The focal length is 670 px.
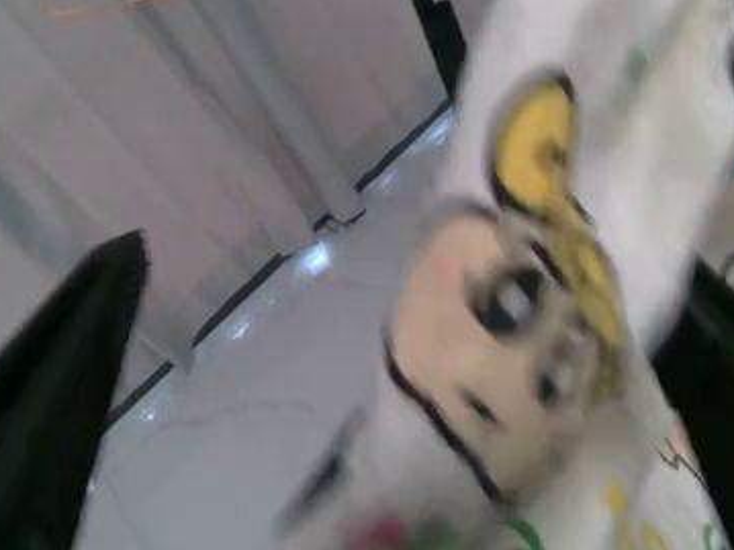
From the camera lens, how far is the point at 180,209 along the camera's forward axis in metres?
1.486

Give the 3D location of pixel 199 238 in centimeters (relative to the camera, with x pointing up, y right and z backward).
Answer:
(8.7, -39.6, -154.3)

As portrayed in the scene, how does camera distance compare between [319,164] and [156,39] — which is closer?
[156,39]

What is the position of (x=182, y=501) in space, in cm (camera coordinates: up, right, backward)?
(-46.4, -37.7, -133.8)

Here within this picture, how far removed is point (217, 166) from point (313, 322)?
16.31 inches

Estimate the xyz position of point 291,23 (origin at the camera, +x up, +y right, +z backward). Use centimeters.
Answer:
(54.5, -16.5, -141.7)

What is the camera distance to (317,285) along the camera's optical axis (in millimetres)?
1582

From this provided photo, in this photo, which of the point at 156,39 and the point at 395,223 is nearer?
the point at 156,39

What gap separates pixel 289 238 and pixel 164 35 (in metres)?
0.545

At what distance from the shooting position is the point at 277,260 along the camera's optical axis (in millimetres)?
1645

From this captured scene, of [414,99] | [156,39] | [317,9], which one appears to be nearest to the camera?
[156,39]

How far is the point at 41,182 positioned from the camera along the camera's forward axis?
125.8 cm

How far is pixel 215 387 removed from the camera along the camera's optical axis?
149.7 centimetres

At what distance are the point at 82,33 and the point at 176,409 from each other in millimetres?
826

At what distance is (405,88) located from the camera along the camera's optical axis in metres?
1.692

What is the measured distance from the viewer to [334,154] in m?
1.563

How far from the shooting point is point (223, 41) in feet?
4.300

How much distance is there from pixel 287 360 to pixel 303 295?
0.588 feet

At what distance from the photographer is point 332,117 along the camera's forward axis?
158.7cm

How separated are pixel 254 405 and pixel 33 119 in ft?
2.381

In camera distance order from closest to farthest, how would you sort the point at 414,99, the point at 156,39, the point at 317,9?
the point at 156,39 → the point at 317,9 → the point at 414,99

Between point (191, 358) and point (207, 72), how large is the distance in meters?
0.664

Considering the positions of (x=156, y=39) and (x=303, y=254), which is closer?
(x=156, y=39)
